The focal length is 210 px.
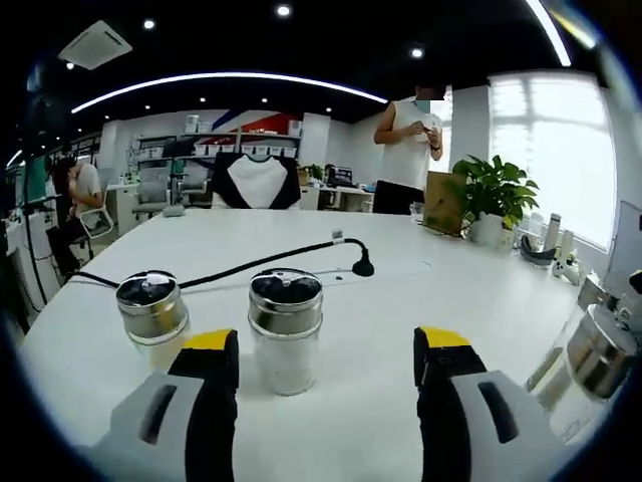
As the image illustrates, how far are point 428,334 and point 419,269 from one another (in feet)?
1.037

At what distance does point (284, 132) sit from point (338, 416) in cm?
522.4

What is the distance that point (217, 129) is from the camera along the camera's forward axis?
397.1cm

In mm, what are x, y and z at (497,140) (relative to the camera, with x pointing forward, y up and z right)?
(1675, 1156, 1979)

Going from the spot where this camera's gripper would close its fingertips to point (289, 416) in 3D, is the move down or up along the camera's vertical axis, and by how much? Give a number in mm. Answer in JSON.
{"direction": "down", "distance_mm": 69}

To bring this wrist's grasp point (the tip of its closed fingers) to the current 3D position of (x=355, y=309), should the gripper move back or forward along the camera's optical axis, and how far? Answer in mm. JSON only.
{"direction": "forward", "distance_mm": 118}

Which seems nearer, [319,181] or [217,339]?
[217,339]

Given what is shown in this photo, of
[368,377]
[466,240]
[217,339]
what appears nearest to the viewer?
[217,339]

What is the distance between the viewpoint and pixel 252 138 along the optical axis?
4.169 meters

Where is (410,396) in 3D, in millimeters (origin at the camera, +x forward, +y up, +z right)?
(123, -124, 65)

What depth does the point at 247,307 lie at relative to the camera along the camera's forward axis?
218mm

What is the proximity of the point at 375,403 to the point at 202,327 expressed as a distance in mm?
173

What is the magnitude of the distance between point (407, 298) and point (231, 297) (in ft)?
0.769

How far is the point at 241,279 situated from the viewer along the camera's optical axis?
0.278m

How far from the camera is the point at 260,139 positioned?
4.239 metres

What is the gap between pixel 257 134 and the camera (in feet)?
13.507

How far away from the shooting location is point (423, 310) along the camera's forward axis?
0.245 meters

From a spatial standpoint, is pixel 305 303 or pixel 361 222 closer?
pixel 305 303

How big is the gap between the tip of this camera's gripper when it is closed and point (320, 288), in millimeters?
24

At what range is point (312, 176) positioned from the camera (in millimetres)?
2943

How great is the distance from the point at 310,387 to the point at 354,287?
178 mm

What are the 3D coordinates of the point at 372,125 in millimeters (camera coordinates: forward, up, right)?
(4217, 2571, 1002)

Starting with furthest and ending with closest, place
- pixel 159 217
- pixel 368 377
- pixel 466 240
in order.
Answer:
pixel 466 240, pixel 159 217, pixel 368 377

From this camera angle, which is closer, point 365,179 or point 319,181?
point 319,181

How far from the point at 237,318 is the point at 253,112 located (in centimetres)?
531.5

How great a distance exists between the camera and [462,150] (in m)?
2.156

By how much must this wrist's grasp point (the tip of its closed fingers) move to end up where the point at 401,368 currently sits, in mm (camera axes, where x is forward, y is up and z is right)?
(30, -65, 68)
